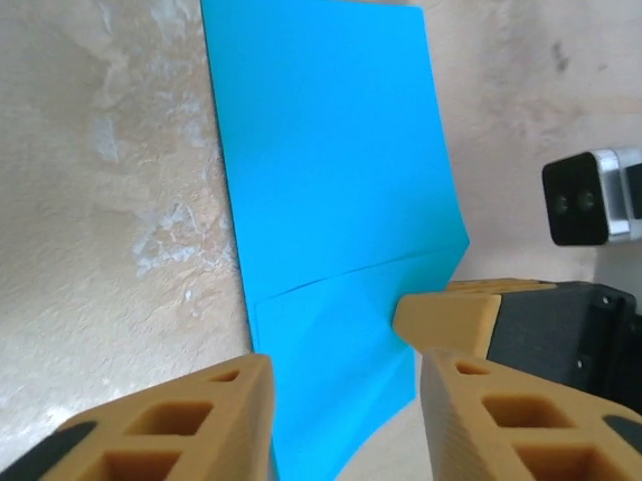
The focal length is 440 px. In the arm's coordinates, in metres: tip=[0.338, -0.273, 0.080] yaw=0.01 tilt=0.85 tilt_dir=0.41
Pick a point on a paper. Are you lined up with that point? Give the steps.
Paper: pixel (348, 218)
Spot straight below the gripper: (196, 295)
Error right in the image ~ 0.064 m
Error up in the image ~ 0.017 m
Image right, in the arm's axes = (cos(yaw), sin(yaw)) = (cos(0.01), sin(0.01)) = (1.000, 0.010)
Image up, in the arm's axes = (-sin(yaw), cos(yaw)) = (-0.010, 1.000)
Move = error right * image right + error up * image up = 0.064 * (1.000, 0.010) + 0.017 * (-0.010, 1.000) = (0.064, 0.018) m
Goal = tip + move = (0.338, -0.273) + (0.064, 0.018) = (0.402, -0.255) m
Length of the move = sqrt(0.064**2 + 0.018**2) = 0.066 m
Lined up (within 0.02 m)? 0.066 >= 0.02, so no
